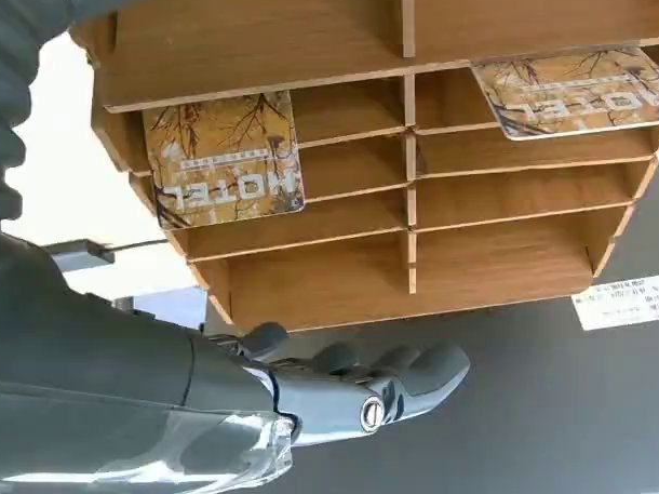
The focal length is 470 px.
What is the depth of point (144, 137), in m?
0.171
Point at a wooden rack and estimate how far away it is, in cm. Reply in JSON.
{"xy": [457, 218], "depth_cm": 20.8}
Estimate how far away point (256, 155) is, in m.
0.163
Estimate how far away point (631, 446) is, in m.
0.258
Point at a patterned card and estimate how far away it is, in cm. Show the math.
Location: (222, 143)
Opposite edges: (152, 171), (298, 150)
Size in the image = √((298 − 152)² + (171 − 150)²) = 148 px
True size ≈ 5.2 cm
Depth = focal length × true size / size in the image = 470 × 5.2 / 148 = 16.5 cm
